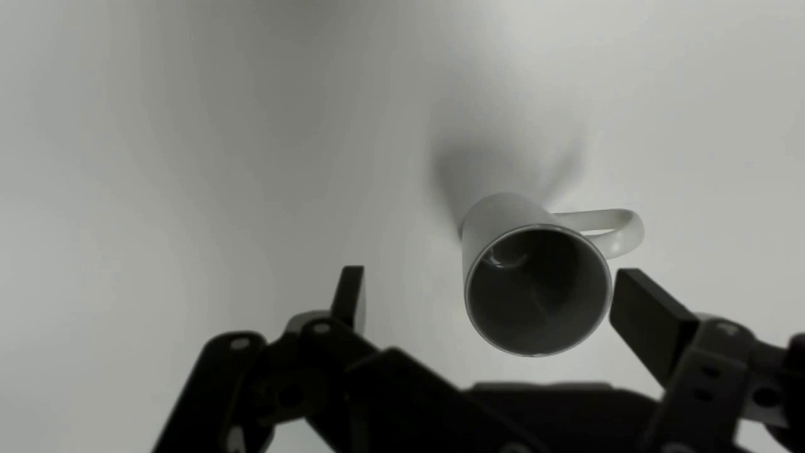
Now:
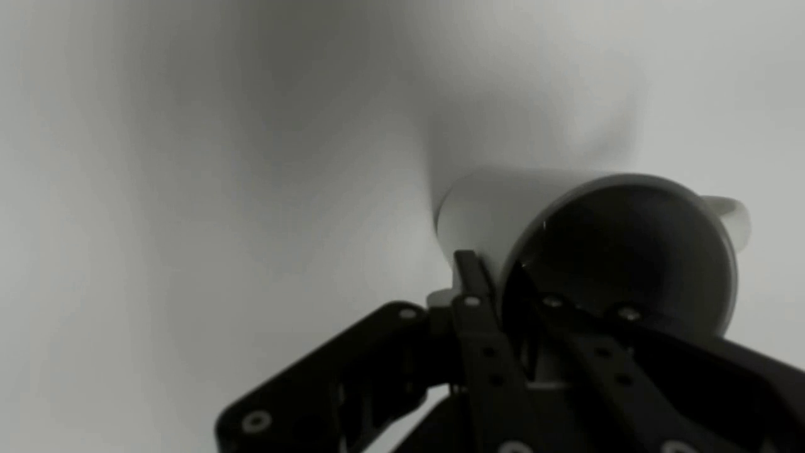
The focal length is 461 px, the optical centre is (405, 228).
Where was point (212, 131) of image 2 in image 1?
[273, 205]
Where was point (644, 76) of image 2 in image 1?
[567, 152]
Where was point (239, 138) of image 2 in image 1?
[292, 208]
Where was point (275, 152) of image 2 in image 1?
[316, 217]
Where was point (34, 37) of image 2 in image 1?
[153, 152]
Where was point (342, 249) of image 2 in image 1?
[366, 278]
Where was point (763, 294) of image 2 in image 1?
hidden
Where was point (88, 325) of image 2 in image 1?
[196, 337]
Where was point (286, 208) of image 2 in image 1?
[326, 253]
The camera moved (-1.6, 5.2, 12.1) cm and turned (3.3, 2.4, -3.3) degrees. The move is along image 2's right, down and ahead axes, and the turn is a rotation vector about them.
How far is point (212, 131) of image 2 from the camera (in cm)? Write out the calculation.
Same point in image 1: (273, 205)
Lens distortion: small
Without the rotation = (273, 205) rotated by (-3.3, -2.4, 3.3) degrees = (253, 223)
Disparity in y = 223 − 131 = 92 px
Pixels from centre = 223 − 228 = -5 px
Depth = (focal length × move down − pixels from centre × move ahead) / disparity = (461 × 5.2 − (-5) × 12.1) / 92 = (2397.2 − (-60.5)) / 92 = 2457.7 / 92 = 26.7 cm
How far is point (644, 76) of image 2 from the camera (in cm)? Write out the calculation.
Same point in image 1: (567, 152)
Lens distortion: small
Without the rotation = (567, 152) rotated by (-3.3, -2.4, 3.3) degrees = (548, 189)
Disparity in y = 189 − 76 = 113 px
Pixels from centre = 189 − 228 = -39 px
Depth = (focal length × move down − pixels from centre × move ahead) / disparity = (461 × 5.2 − (-39) × 12.1) / 113 = (2397.2 − (-471.9)) / 113 = 2869.1 / 113 = 25.4 cm
